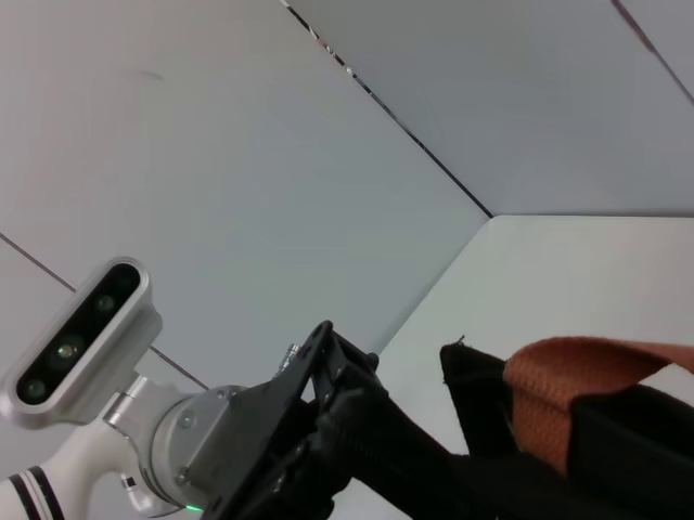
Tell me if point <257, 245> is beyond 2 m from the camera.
No.
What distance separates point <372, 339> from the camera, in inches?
Somewhere near 33.6 in.
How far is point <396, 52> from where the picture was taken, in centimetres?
Around 69.9 cm.
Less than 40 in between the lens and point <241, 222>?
Yes.
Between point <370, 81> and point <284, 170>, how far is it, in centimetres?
About 14.9 cm.
